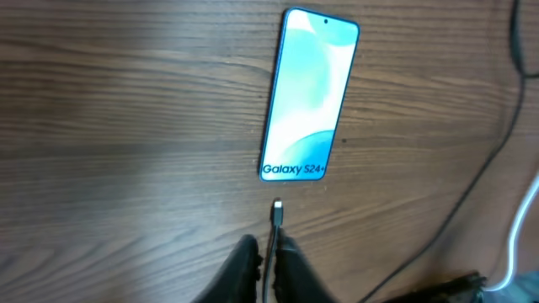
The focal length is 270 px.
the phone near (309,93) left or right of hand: right
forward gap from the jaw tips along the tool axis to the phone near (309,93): 17.8 cm
